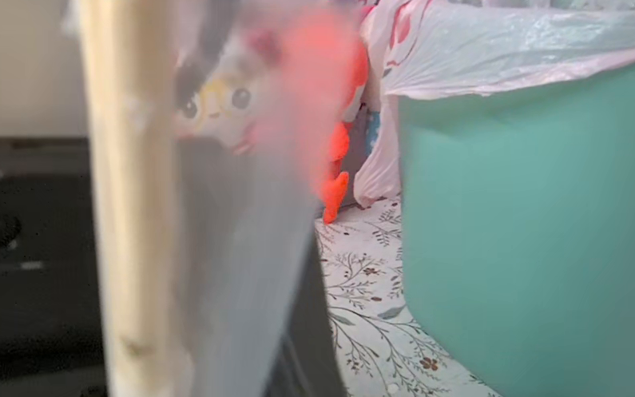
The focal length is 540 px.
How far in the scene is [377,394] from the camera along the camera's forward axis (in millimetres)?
456

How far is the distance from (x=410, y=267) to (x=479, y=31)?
0.22 metres

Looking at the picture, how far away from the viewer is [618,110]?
1.095 feet

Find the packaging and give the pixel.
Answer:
(234,312)

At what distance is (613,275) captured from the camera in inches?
15.09

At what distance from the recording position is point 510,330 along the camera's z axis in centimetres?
42.7

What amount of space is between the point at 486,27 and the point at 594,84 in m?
0.06

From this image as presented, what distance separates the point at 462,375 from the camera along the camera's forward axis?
0.48 metres

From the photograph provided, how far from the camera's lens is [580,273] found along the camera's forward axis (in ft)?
1.26

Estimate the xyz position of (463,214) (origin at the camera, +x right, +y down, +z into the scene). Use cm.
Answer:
(9.3, 1.2, 42.1)

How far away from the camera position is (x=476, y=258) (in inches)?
16.82

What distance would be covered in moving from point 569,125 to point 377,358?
0.772 ft

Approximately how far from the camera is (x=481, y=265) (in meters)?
0.42

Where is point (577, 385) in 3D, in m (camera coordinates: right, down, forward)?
(0.166, 0.121, 0.428)
